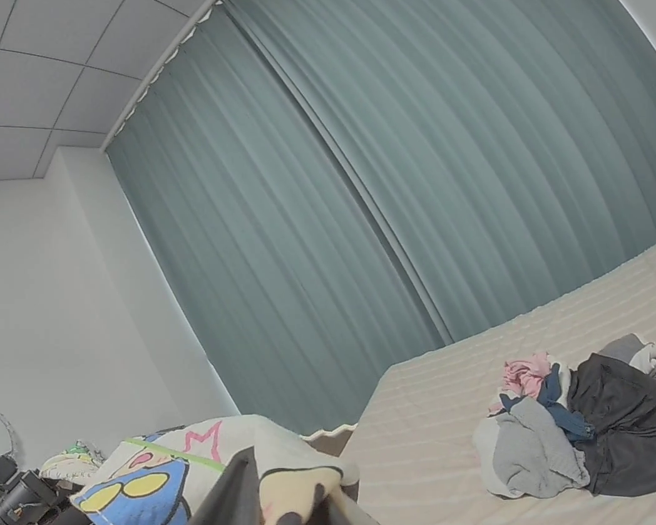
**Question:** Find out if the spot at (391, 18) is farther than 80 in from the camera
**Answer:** no

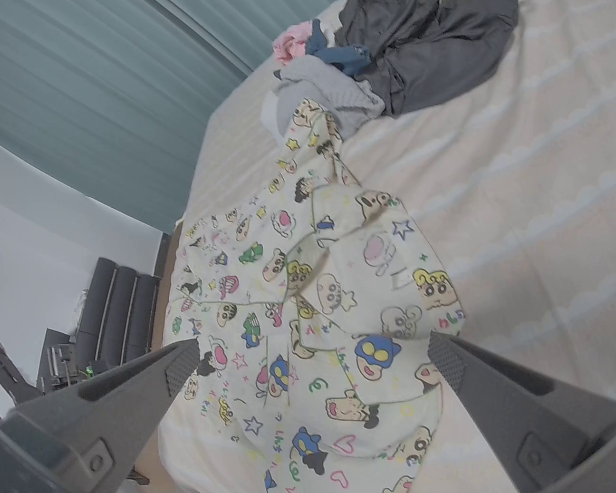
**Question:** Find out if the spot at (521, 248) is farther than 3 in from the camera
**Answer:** yes

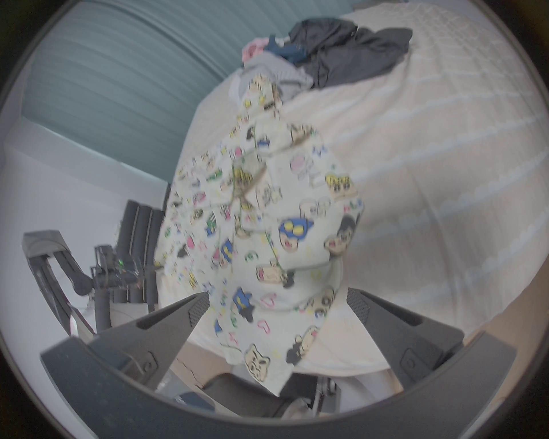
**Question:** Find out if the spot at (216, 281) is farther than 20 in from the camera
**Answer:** no

